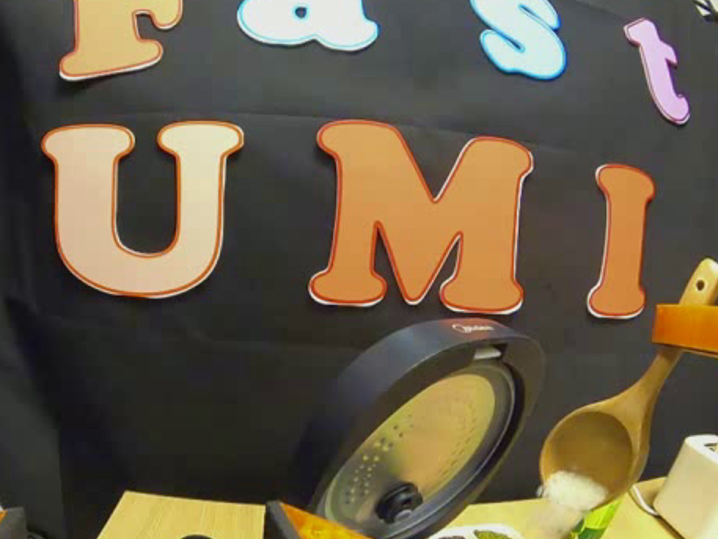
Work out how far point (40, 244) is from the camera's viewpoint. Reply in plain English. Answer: About 0.737 m.
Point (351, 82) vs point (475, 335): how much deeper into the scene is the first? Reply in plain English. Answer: Just about 0.432 m.
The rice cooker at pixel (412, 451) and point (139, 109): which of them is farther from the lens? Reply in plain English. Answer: Point (139, 109) is the more distant one.
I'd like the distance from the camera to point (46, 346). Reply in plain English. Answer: Maybe 0.778 m.
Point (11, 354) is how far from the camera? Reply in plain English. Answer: Estimated at 0.790 m.
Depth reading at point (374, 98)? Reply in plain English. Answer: Estimated at 0.774 m.
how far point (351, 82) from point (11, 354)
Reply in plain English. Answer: The distance is about 0.857 m.
